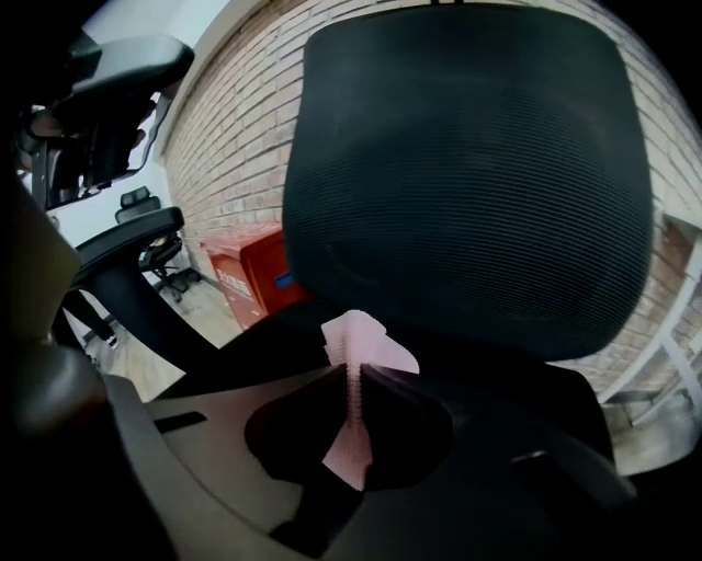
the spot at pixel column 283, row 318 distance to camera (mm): 230
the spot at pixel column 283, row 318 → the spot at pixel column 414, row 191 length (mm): 229
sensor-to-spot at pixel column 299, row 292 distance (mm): 499
